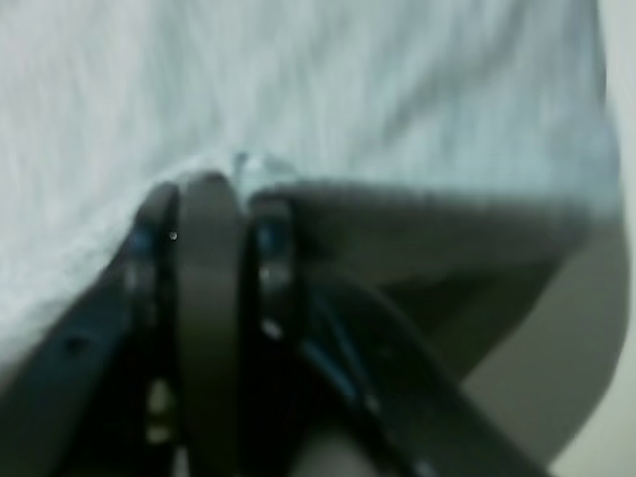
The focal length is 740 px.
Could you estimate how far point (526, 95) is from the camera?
24.8 centimetres

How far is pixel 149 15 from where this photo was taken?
0.297 metres

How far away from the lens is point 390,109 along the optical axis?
0.834 ft

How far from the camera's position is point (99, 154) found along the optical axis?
287 mm

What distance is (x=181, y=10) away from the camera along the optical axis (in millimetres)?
294

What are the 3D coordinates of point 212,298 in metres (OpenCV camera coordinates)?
(-0.014, 0.008, 0.093)

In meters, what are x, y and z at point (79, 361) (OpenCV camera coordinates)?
(-0.027, 0.014, 0.080)

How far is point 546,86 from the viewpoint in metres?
0.248

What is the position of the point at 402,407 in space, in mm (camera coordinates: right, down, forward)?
(8, 17, 74)

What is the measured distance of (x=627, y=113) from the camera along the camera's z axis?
239mm

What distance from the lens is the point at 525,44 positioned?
25.3cm

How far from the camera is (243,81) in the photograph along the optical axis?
280 millimetres
